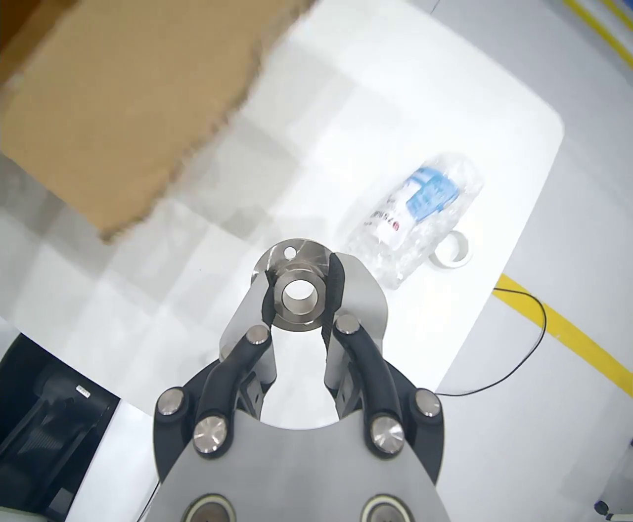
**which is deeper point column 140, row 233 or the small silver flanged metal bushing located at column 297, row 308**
point column 140, row 233

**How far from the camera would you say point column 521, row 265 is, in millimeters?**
931 mm

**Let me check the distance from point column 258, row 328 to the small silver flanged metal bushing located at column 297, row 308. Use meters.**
0.039 m

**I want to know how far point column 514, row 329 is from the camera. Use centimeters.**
92.7 cm

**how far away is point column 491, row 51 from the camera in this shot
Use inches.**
38.7 in

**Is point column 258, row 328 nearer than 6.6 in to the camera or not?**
yes

